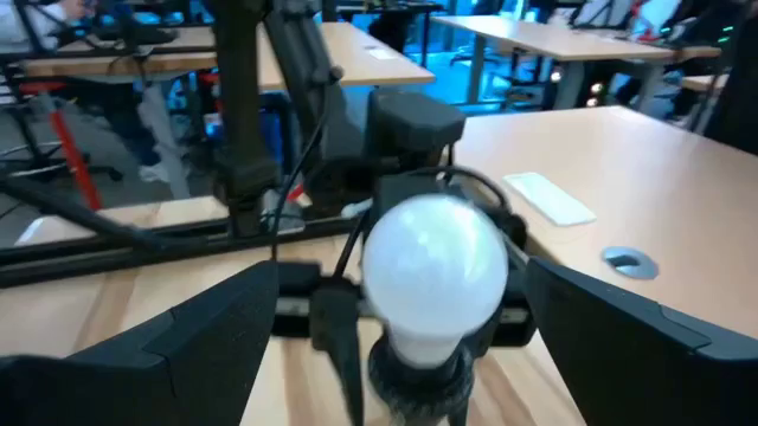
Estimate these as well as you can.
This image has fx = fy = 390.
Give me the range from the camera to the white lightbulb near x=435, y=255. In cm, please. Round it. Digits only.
14
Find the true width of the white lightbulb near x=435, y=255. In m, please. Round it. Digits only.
0.06
